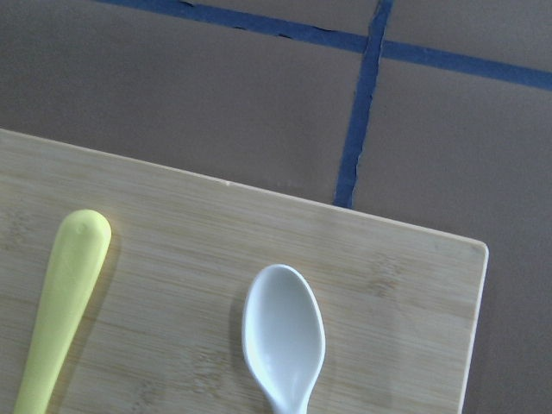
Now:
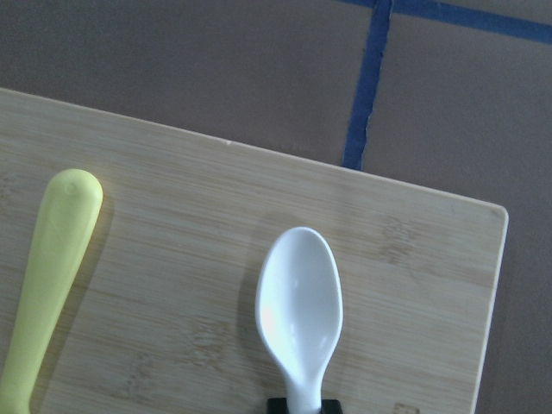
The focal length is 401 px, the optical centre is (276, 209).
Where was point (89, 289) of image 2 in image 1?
[97, 321]
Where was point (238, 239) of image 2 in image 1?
[236, 273]
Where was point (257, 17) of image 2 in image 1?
[254, 63]
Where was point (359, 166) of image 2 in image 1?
[349, 203]
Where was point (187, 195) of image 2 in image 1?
[189, 232]
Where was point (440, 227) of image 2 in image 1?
[424, 262]
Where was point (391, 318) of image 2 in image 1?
[378, 348]
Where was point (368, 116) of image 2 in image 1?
[358, 155]
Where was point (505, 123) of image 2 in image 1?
[487, 161]
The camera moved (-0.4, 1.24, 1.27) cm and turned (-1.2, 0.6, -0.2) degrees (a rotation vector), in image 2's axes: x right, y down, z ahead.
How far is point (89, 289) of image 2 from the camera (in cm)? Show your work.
Match in image 1: (97, 321)
Lens distortion: small
Corrected for the turn = (97, 321) rotated by (1.2, -0.6, 0.2) degrees = (93, 312)
Shift in y = 312 − 289 = 23 px
Pixels from centre = 312 − 209 = 103 px
Depth = (focal length × move down − pixels from centre × move ahead) / shift = (401 × 1.24 − 103 × 1.27) / 23 = (497.24 − 130.81) / 23 = 366.43 / 23 = 15.9 cm
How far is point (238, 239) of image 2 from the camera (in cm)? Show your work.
Match in image 1: (236, 273)
Lens distortion: small
Corrected for the turn = (236, 273) rotated by (1.2, -0.6, 0.2) degrees = (232, 264)
Shift in y = 264 − 239 = 25 px
Pixels from centre = 264 − 209 = 55 px
Depth = (focal length × move down − pixels from centre × move ahead) / shift = (401 × 1.24 − 55 × 1.27) / 25 = (497.24 − 69.85) / 25 = 427.39 / 25 = 17.1 cm
